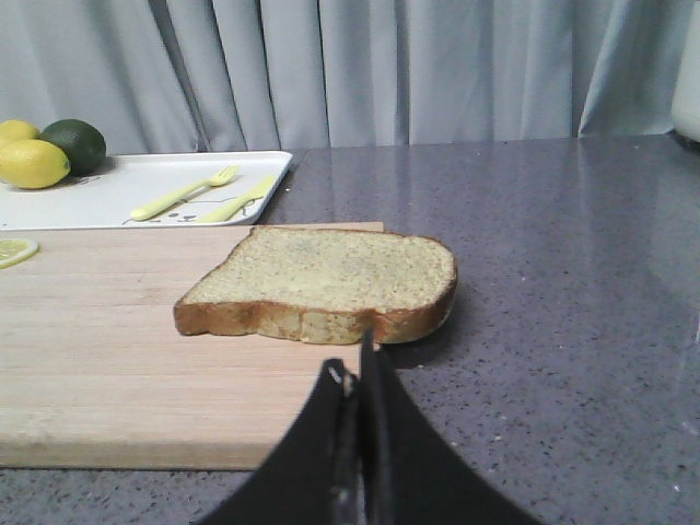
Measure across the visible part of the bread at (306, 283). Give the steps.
Real size ≈ 14.4 cm
Edges: (197, 283), (456, 283)
Size in pixels = 456 - 197 = 259 px
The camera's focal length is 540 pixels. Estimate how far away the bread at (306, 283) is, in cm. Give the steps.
Depth = focal length · real size / size in pixels = 540 · 14.4 / 259 = 30.0 cm
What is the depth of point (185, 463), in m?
0.22
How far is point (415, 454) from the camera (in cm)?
7.6
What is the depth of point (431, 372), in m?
0.27
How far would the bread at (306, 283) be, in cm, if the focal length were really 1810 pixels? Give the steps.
Depth = focal length · real size / size in pixels = 1810 · 14.4 / 259 = 100.6 cm
